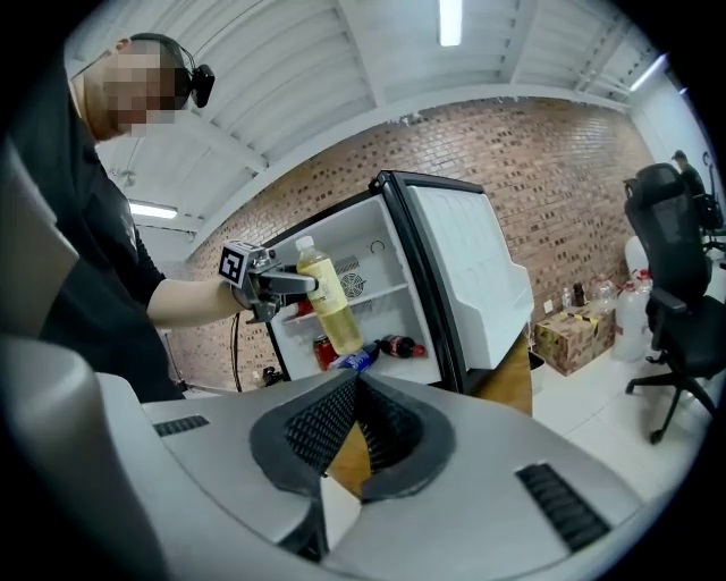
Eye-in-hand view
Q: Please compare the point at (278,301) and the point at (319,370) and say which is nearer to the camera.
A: point at (278,301)
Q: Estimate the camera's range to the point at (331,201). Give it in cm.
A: 160.3
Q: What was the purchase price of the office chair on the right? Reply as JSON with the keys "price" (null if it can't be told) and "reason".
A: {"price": null, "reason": "The photo doesn't show what the chair cost."}
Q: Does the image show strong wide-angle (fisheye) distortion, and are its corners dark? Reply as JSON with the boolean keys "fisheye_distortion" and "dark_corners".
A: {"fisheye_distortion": true, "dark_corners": true}
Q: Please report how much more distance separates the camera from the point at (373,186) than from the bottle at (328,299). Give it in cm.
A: 10.3
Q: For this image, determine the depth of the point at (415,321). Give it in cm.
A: 58.2
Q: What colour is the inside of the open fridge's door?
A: White
